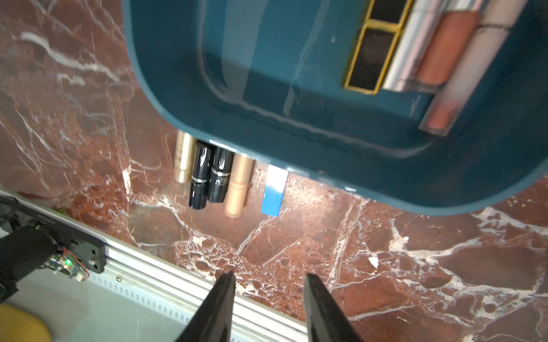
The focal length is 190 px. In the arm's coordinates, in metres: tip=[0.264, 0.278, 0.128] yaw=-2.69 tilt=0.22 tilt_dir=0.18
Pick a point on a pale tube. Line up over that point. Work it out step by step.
Pale tube: pixel (242, 164)
Spot straight below the gripper: (293, 176)
Offset right in the image ≈ -0.049 m
Offset up in the image ≈ 0.015 m
Image right, in the arm's axes = (cos(yaw), sin(yaw)) = (cos(-2.69), sin(-2.69)) = (-0.900, -0.436)
Image up, in the arm's axes = (-sin(yaw), cos(yaw)) = (0.436, -0.900)
Move = offset right × image right + offset up × image up = -0.049 × (-0.900, -0.436) + 0.015 × (0.436, -0.900) = (0.051, 0.008) m
Target = tip + move = (0.264, 0.278) + (0.051, 0.008) = (0.315, 0.286) m
Length of the move = √(0.051² + 0.008²) = 0.052 m
Already lined up (within 0.02 m)? 0.052 ≥ 0.02, so no
